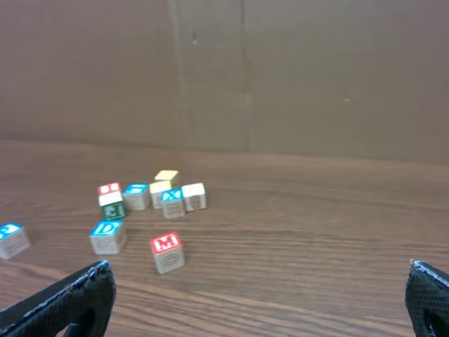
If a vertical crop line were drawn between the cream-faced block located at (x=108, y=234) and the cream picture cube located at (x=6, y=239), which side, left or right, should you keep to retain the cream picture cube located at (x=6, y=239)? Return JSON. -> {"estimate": "left"}
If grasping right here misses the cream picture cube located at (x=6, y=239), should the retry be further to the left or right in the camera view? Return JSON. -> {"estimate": "left"}
